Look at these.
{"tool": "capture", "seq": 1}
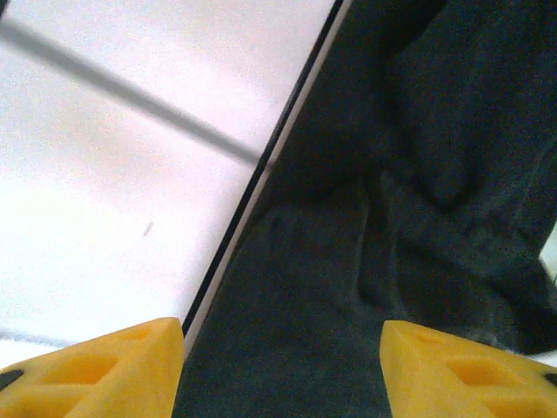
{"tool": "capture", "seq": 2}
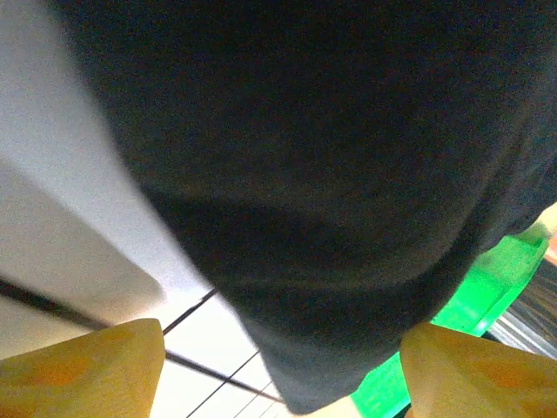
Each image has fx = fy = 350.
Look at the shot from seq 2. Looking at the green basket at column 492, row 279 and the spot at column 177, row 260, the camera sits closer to the spot at column 177, row 260.
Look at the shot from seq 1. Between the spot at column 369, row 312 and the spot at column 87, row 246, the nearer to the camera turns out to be the spot at column 87, row 246.
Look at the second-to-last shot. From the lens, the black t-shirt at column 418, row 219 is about 17.9 centimeters away.
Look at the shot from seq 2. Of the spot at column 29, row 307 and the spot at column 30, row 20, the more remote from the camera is the spot at column 29, row 307.
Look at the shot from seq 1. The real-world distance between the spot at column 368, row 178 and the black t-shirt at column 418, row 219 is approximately 3.5 centimeters.
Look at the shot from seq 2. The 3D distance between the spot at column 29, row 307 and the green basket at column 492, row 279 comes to 43.1 centimeters.
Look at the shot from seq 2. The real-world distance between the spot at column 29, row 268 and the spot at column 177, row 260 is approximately 3.6 centimeters.
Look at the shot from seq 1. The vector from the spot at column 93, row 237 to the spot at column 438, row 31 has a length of 17.7 centimeters.
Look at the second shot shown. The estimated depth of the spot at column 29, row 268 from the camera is 6.3 centimeters.
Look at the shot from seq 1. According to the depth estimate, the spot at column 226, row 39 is 13.2 centimeters from the camera.
